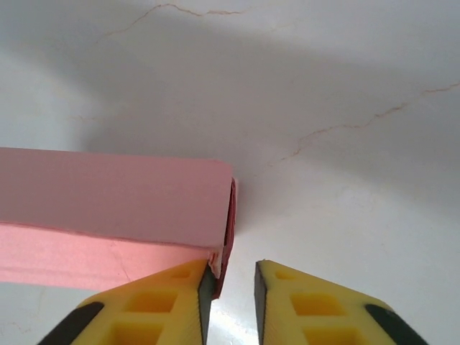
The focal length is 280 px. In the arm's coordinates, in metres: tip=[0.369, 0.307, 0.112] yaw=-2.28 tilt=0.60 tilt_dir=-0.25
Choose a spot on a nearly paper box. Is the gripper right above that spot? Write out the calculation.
Nearly paper box: at (91, 221)
Spot straight below the gripper: (274, 233)
Gap right in the picture ≈ -0.049 m
Gap up in the picture ≈ 0.016 m
Picture right, in the arm's axes = (cos(yaw), sin(yaw)) = (cos(-2.28), sin(-2.28)) = (-0.651, -0.759)
Picture up, in the arm's axes = (-sin(yaw), cos(yaw)) = (0.759, -0.651)
Move = gap right × picture right + gap up × picture up = -0.049 × (-0.651, -0.759) + 0.016 × (0.759, -0.651) = (0.044, 0.027) m
New position = tip + move = (0.369, 0.307) + (0.044, 0.027) = (0.413, 0.334) m
Distance to move = √(0.044² + 0.027²) = 0.052 m
Lined up (within 0.02 m)? 0.052 ≥ 0.02, so no
